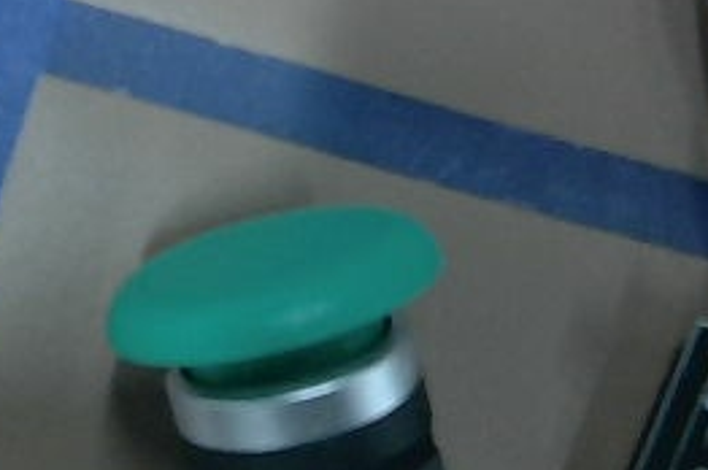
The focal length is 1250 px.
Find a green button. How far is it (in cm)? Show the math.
Location: (279, 284)
Edge pixels: (109, 323), (436, 249)
Span in pixels = sqrt((436 - 109)^2 + (323 - 249)^2) = 335 px
True span: about 3.7 cm
Distance from the camera = focal length * true span / span in pixels = 1250 * 3.7 / 335 = 13.8 cm
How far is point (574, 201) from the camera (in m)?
0.163
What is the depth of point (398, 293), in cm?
12.9
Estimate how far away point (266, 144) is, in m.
0.161
